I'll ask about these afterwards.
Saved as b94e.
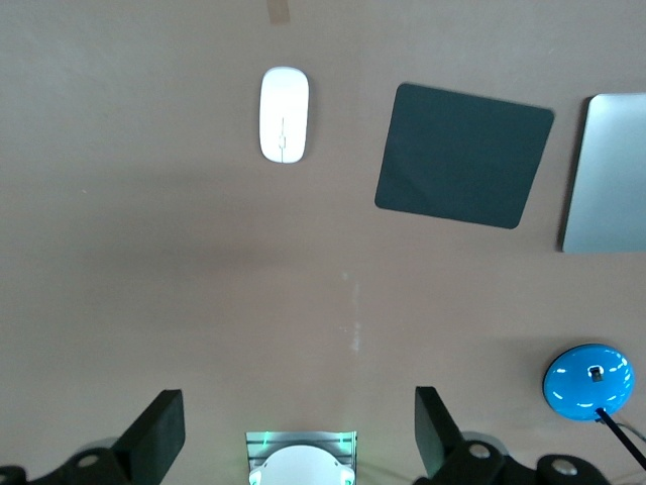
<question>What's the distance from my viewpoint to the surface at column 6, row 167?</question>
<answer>That's 51.8 centimeters.</answer>
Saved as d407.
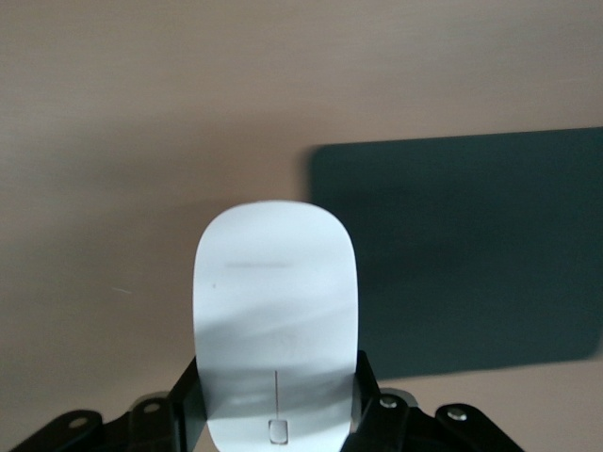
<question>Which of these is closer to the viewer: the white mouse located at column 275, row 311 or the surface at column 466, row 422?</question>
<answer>The surface at column 466, row 422, it seems.</answer>
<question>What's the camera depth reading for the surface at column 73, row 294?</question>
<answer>21.2 centimeters.</answer>
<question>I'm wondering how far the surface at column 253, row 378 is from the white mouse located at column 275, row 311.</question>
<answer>The distance is about 2.8 centimeters.</answer>
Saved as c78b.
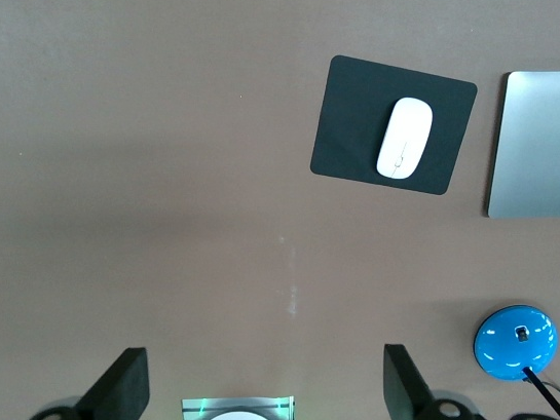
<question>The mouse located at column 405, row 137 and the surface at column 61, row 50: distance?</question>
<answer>Looks like 46.0 centimeters.</answer>
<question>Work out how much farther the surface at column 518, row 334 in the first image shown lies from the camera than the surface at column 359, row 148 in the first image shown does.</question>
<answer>It's 10.2 centimeters deeper.</answer>
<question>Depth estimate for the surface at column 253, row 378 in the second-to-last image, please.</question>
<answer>I'd estimate 13.7 centimeters.</answer>
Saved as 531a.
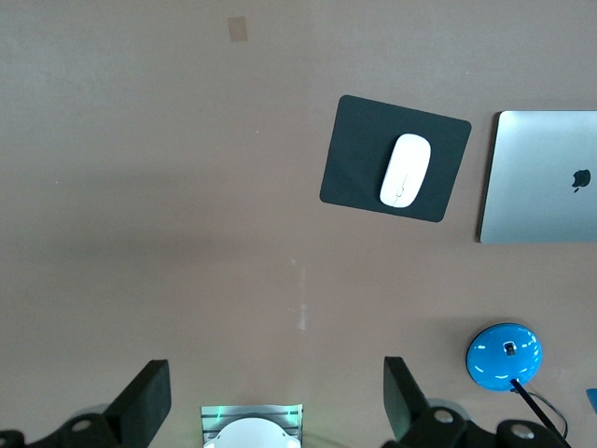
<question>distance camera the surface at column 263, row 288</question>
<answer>Close to 61.3 centimeters.</answer>
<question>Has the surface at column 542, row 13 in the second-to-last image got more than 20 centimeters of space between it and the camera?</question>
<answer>yes</answer>
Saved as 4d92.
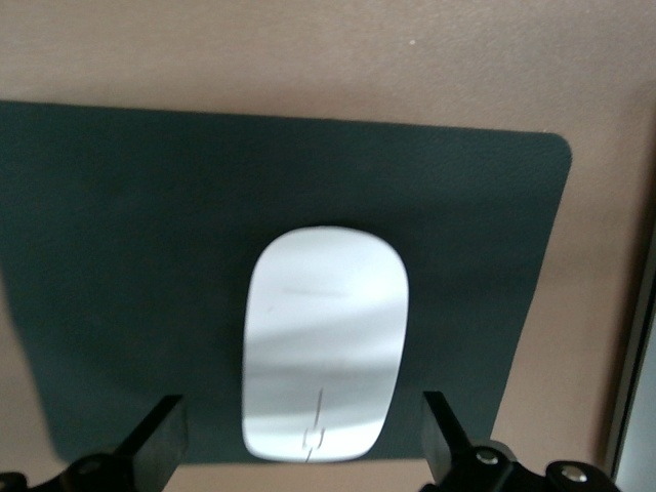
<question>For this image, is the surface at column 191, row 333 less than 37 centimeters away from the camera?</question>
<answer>yes</answer>
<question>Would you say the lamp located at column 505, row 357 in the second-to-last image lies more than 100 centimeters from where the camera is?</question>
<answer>no</answer>
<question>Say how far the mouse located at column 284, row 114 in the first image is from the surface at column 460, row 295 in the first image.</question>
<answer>They're about 36.3 centimeters apart.</answer>
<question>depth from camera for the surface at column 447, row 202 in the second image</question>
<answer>That's 20.9 centimeters.</answer>
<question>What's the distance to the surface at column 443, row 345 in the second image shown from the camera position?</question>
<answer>Close to 24.6 centimeters.</answer>
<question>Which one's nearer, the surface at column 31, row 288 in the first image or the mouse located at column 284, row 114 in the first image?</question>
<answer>the mouse located at column 284, row 114 in the first image</answer>
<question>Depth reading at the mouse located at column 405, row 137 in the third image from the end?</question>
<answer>53.3 centimeters or so.</answer>
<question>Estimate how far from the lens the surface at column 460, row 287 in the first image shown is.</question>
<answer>It's 58.4 centimeters away.</answer>
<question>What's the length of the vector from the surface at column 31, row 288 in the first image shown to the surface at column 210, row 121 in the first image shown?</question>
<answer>They're about 37.7 centimeters apart.</answer>
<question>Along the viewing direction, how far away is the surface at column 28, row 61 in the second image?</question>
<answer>I'd say 16.8 centimeters.</answer>
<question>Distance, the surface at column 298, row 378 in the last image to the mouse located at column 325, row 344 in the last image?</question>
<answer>About 1.8 centimeters.</answer>
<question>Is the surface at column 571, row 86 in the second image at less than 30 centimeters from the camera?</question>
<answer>yes</answer>
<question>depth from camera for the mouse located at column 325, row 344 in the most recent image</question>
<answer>That's 14.6 centimeters.</answer>
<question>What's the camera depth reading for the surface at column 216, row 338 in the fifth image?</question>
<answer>The depth is 16.6 centimeters.</answer>
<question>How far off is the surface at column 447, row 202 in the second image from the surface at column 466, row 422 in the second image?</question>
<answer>Estimated: 13.4 centimeters.</answer>
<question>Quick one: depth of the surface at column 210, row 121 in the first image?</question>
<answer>Somewhere near 50.0 centimeters.</answer>
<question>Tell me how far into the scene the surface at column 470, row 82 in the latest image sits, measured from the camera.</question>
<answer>It's about 13.3 centimeters away.</answer>
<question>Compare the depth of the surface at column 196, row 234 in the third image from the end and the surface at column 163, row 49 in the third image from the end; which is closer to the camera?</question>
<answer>The surface at column 163, row 49 in the third image from the end, it seems.</answer>
